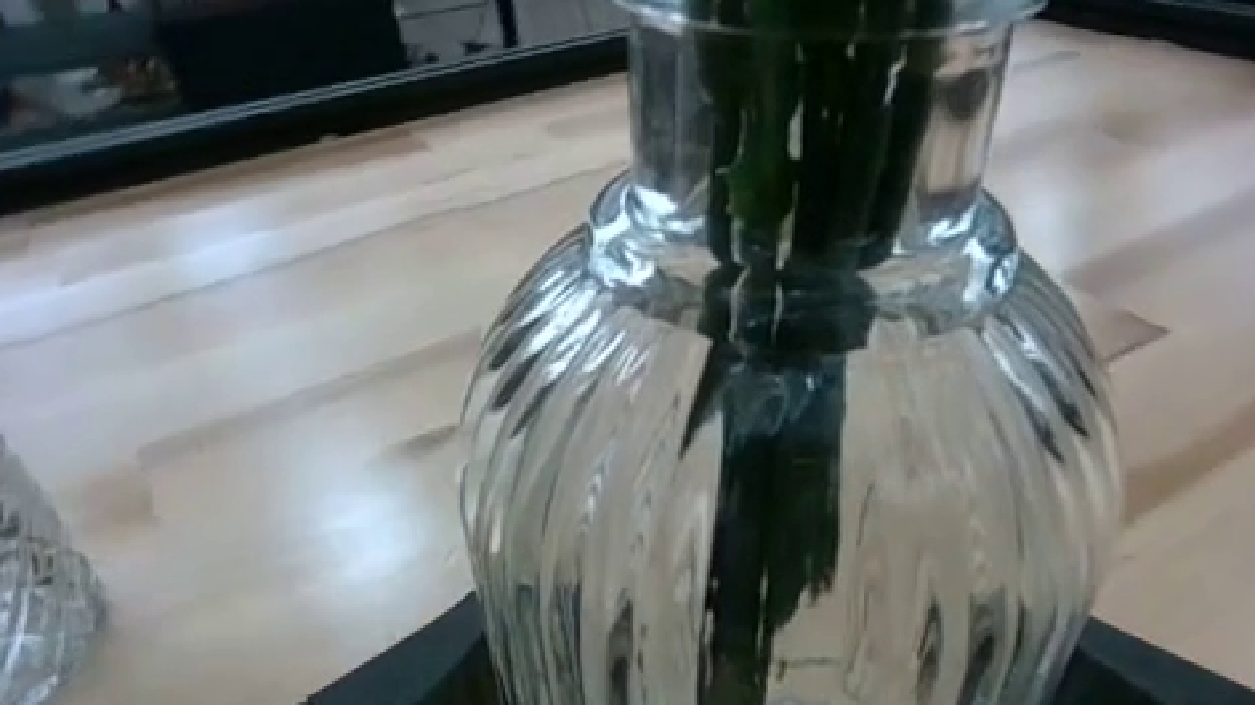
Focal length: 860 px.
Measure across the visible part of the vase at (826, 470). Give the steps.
Physical size: about 6.0 cm
Opposite edges: (463, 470), (1118, 470)
Size in pixels = 1118 - 463 = 655 px
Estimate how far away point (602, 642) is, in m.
0.077
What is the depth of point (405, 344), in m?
0.246
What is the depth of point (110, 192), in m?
0.377
